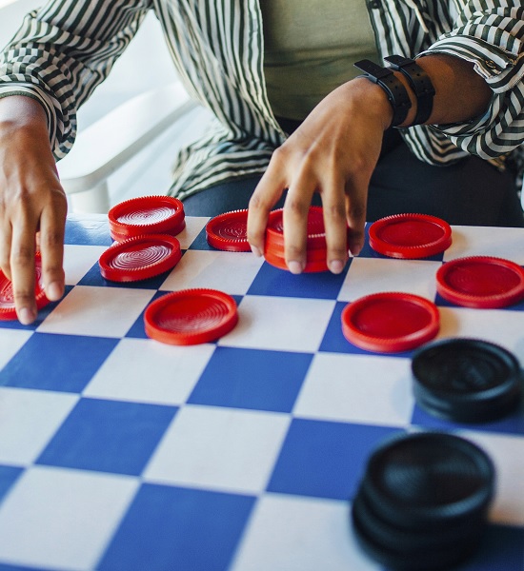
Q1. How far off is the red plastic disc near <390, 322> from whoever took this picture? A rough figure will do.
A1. Looks like 87 cm.

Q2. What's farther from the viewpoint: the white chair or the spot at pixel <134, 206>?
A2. The white chair is farther.

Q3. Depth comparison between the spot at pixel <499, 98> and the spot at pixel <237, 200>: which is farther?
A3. The spot at pixel <237, 200> is further away.

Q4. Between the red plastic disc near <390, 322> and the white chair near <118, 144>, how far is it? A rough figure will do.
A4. About 63 cm apart.

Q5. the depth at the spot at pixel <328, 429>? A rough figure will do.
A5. 77 cm, roughly.

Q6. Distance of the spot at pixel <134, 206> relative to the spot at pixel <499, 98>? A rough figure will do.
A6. Around 37 cm, point to point.

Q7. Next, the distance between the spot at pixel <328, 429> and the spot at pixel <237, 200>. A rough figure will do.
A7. My estimate is 53 cm.

